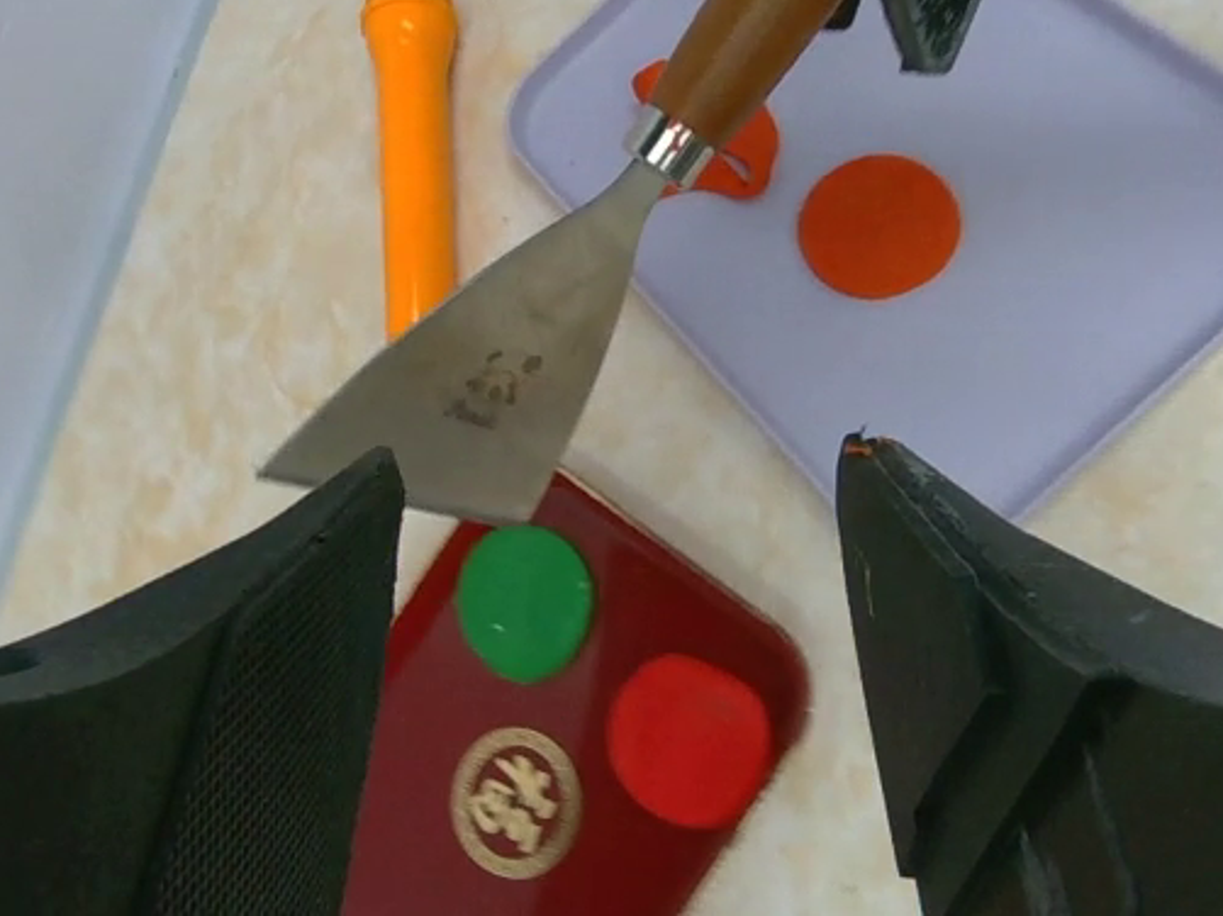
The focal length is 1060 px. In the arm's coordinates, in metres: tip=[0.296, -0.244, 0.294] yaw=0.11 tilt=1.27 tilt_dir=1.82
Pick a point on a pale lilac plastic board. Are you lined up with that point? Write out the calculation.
Pale lilac plastic board: pixel (1153, 196)
Going straight down, the gripper lands at: (938, 634)
Error right in the image ≈ 0.097 m
Error up in the image ≈ 0.158 m
Image right, in the arm's axes = (cos(yaw), sin(yaw)) = (cos(0.11), sin(0.11)) = (0.994, 0.110)
Image up, in the arm's axes = (-sin(yaw), cos(yaw)) = (-0.110, 0.994)
Move = error right × image right + error up × image up = 0.097 × (0.994, 0.110) + 0.158 × (-0.110, 0.994) = (0.079, 0.168) m
Target = tip + move = (0.296, -0.244) + (0.079, 0.168) = (0.375, -0.076) m
Length of the move = √(0.079² + 0.168²) = 0.186 m
Lined up (within 0.02 m)? 0.186 ≥ 0.02, so no
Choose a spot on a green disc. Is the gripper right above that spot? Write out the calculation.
Green disc: pixel (522, 593)
Going straight down, the gripper lands at: (938, 634)
Error right in the image ≈ -0.165 m
Error up in the image ≈ 0.021 m
Image right, in the arm's axes = (cos(yaw), sin(yaw)) = (cos(0.11), sin(0.11)) = (0.994, 0.110)
Image up, in the arm's axes = (-sin(yaw), cos(yaw)) = (-0.110, 0.994)
Move = error right × image right + error up × image up = -0.165 × (0.994, 0.110) + 0.021 × (-0.110, 0.994) = (-0.166, 0.003) m
Target = tip + move = (0.296, -0.244) + (-0.166, 0.003) = (0.130, -0.241) m
Length of the move = √((-0.166)² + 0.003²) = 0.166 m
Lined up (within 0.02 m)? 0.166 ≥ 0.02, so no
